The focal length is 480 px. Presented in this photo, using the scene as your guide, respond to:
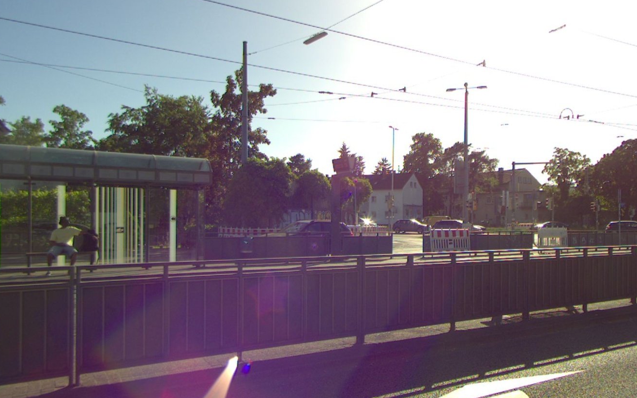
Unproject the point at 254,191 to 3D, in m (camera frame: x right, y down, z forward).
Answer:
(-3.31, -0.37, 24.66)

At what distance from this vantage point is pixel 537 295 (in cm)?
689

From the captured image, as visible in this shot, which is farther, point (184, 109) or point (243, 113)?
point (184, 109)

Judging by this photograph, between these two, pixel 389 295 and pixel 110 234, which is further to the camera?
pixel 110 234

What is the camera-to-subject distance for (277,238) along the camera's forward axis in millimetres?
15234

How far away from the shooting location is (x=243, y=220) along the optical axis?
81.7 feet

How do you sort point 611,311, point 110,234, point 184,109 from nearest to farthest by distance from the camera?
point 611,311 → point 110,234 → point 184,109

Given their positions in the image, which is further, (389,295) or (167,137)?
(167,137)

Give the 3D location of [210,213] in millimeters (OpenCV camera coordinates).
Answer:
(-6524, 860, 28848)

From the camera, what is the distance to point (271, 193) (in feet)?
83.0

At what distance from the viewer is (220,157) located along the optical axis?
29.7m

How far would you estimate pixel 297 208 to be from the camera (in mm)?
27144

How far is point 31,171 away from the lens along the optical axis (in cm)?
1079

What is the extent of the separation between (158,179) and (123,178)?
2.95ft

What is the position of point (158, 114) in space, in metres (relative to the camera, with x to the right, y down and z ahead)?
(-16.29, -8.19, 49.27)

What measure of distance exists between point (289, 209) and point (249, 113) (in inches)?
309

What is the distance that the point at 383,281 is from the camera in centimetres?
549

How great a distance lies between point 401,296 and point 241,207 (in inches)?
781

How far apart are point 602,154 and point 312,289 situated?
8237 cm

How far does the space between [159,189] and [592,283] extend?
51838 mm

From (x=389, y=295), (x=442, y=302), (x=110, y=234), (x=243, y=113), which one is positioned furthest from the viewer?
(x=243, y=113)

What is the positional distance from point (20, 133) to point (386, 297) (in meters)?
55.2

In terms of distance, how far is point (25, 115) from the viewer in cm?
5010
